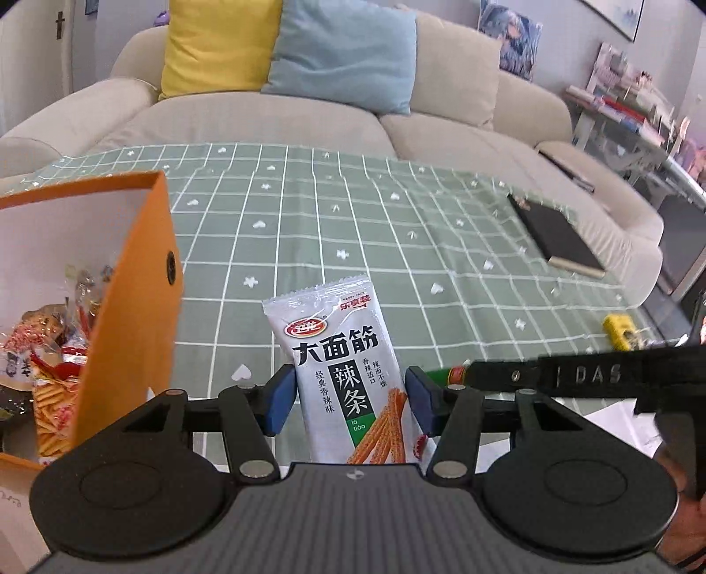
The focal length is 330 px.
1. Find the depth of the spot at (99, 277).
213 millimeters
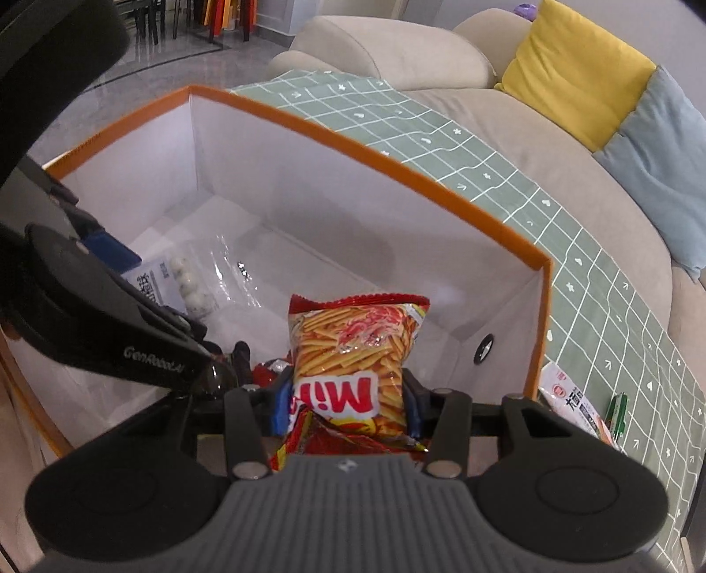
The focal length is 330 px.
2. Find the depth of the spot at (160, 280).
178 millimeters
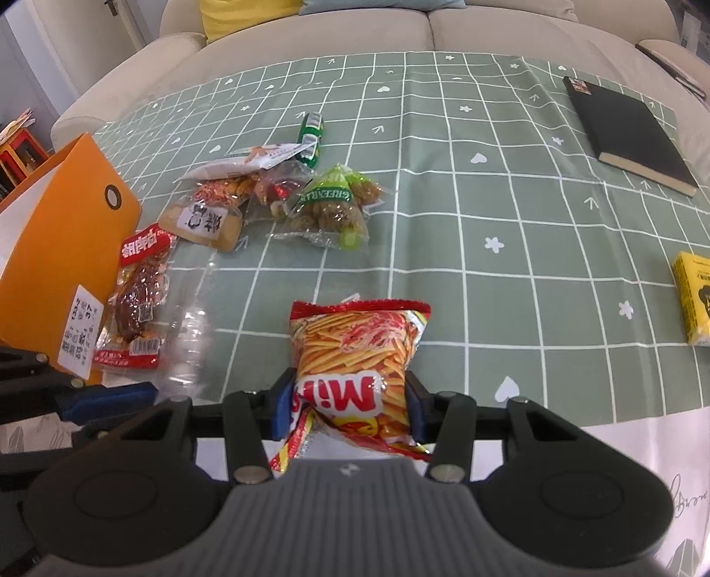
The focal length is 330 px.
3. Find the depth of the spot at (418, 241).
218 millimeters
